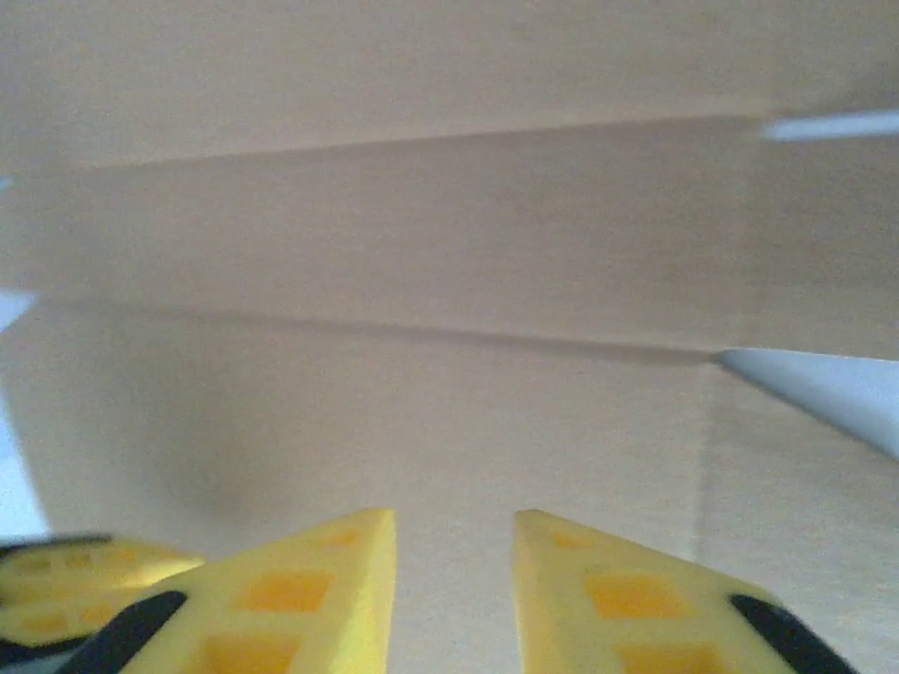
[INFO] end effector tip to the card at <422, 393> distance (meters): 0.077
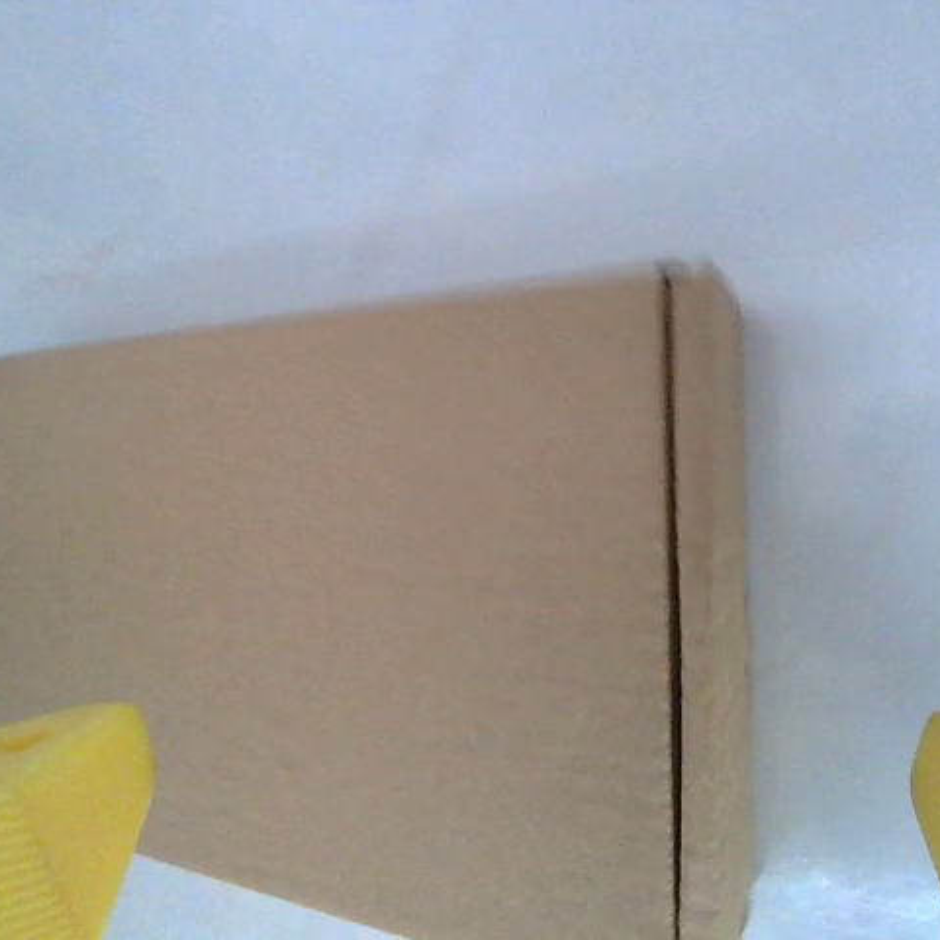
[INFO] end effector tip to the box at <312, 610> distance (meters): 0.121
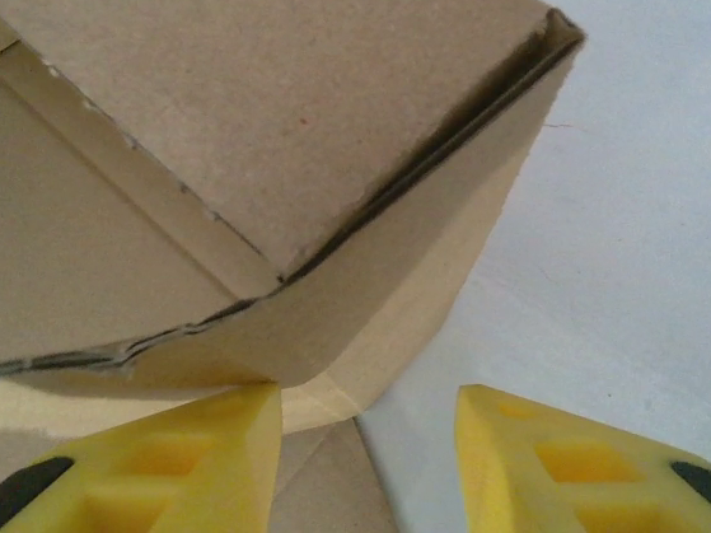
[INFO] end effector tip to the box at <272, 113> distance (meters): 0.058
